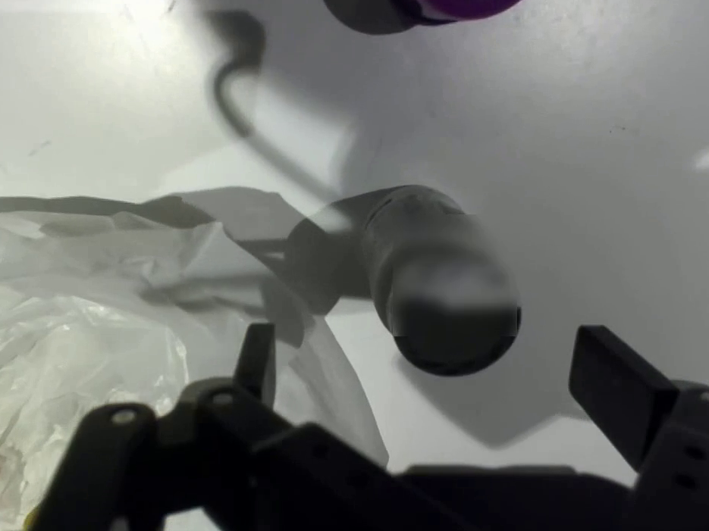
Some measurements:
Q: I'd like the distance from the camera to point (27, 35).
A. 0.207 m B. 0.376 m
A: A
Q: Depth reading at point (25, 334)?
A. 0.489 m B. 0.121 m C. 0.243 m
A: C
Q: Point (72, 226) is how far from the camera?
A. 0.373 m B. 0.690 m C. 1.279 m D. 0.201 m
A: D
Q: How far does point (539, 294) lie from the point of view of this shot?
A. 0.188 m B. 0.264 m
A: B
